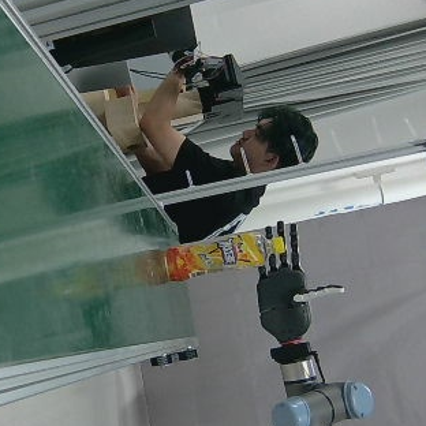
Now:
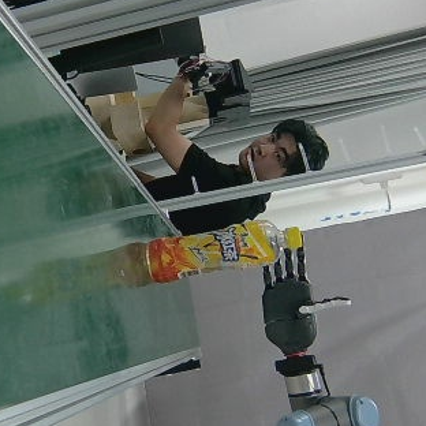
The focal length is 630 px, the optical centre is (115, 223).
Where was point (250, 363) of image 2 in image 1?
[246, 354]
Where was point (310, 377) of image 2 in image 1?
[305, 364]
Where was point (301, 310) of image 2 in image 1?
[295, 298]
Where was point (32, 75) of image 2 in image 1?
[28, 58]
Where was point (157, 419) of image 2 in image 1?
[155, 411]
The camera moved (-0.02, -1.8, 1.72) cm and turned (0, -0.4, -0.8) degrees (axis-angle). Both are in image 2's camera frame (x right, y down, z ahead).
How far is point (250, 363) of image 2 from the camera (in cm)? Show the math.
Same point in image 1: (246, 354)
Lens distortion: small
Without the rotation = (246, 354) rotated by (0, 0.4, 0.8) degrees = (249, 356)
Disparity in y = 356 - 363 = -7 px, too small to triangulate
Depth by eye ≈ 171.4 cm
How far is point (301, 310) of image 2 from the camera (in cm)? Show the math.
Same point in image 1: (295, 298)
Lens distortion: small
Without the rotation = (295, 298) rotated by (0, 0.4, 0.8) degrees = (299, 301)
Disparity in y = 301 - 310 = -9 px, too small to triangulate
Depth by eye ≈ 135.4 cm
